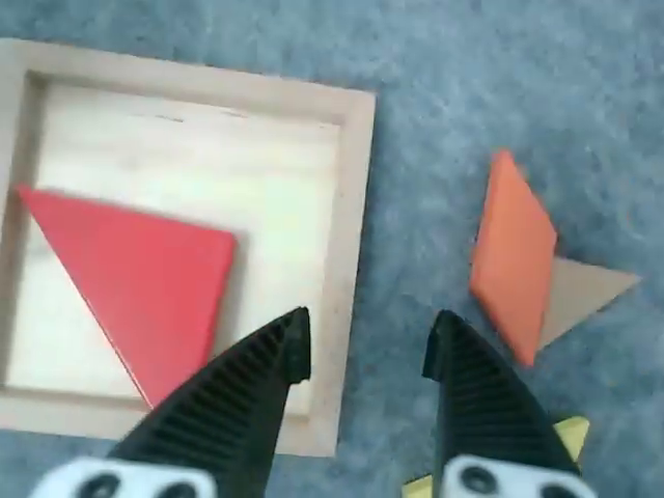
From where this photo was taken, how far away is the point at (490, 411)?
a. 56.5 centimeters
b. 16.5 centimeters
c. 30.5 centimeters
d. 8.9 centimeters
d.
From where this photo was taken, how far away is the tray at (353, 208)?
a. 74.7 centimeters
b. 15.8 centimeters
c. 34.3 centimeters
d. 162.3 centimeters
b.
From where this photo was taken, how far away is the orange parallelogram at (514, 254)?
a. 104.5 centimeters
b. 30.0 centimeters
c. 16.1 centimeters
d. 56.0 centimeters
c.
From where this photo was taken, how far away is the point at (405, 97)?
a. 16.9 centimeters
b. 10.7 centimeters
a.
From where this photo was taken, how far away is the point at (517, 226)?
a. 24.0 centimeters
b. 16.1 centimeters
b.
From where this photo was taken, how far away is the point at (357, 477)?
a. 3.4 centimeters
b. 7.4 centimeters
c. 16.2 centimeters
c.
